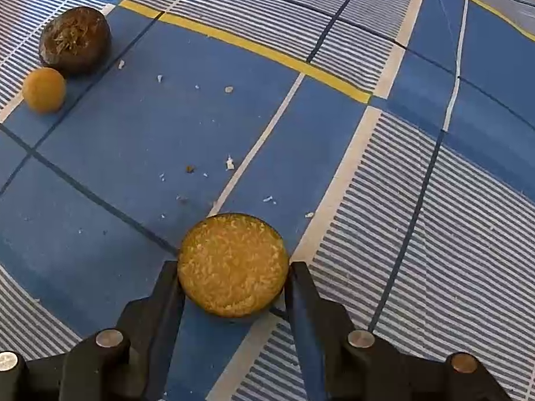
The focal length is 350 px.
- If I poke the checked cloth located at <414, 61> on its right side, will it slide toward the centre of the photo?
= yes
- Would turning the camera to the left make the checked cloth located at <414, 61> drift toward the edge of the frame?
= yes
